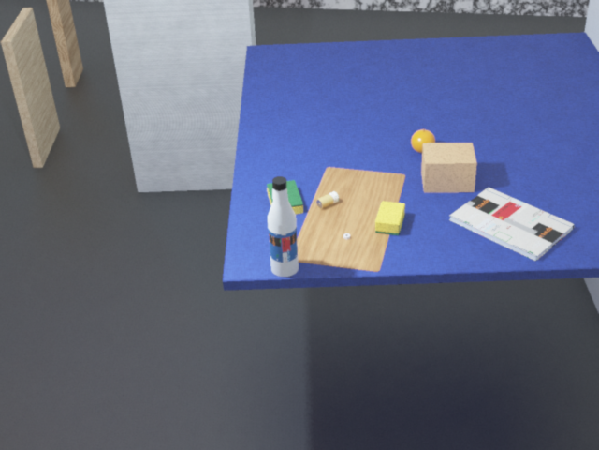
Width of the sponge at pixel (x=389, y=218) greater than 0.1 m? (Y/N)
Answer: N
Would the box at pixel (x=448, y=167) go between two walls 0.08 m apart? (Y/N)
Answer: N
The box at pixel (x=448, y=167) is how far from the camera (meters)? Number only.
Answer: 2.07
what's the real distance the box at pixel (x=448, y=167) to the battery at pixel (x=328, y=200)
In meters, please. Number only.
Answer: 0.30
